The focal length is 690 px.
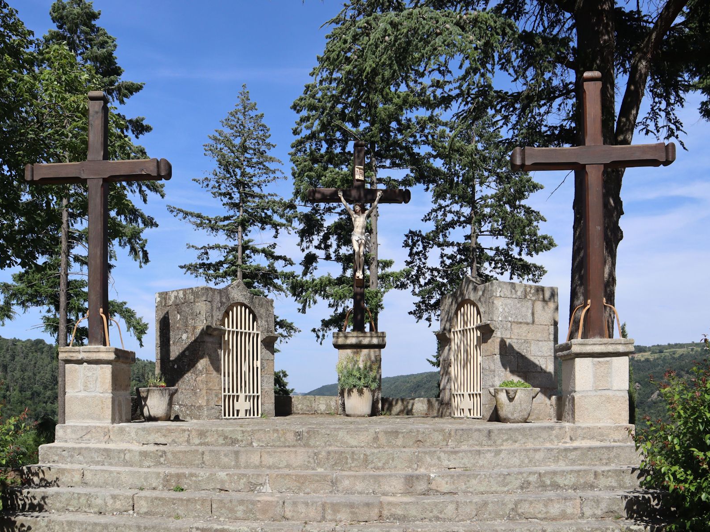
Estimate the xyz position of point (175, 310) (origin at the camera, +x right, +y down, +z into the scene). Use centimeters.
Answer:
(-285, 71, 1092)

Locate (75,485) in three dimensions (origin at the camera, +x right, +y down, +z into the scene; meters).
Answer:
(-2.91, 2.28, 7.15)

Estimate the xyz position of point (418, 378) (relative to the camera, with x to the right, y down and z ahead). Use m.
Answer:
(3.96, 6.99, 42.72)

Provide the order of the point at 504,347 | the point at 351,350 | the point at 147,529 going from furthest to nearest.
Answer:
1. the point at 351,350
2. the point at 504,347
3. the point at 147,529

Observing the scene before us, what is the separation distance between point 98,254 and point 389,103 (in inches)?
571

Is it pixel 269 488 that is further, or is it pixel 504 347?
pixel 504 347

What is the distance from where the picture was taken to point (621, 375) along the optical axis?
757cm

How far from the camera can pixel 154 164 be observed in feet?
28.1

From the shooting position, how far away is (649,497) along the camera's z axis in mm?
6468

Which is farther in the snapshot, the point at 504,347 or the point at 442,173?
the point at 442,173

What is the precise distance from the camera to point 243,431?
733 centimetres

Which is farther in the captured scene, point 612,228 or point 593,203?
point 612,228

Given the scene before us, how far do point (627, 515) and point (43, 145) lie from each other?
11.3 meters

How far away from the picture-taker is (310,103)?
22016 mm

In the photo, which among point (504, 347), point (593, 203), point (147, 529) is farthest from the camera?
point (504, 347)

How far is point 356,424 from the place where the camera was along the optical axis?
879cm

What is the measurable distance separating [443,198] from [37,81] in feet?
46.9

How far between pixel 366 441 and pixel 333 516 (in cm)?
114

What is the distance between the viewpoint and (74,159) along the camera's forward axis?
12721 millimetres

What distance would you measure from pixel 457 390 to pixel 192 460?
17.0 feet

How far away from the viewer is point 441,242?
24171 millimetres

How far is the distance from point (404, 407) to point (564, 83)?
6.69 meters

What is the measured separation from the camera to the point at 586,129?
830cm
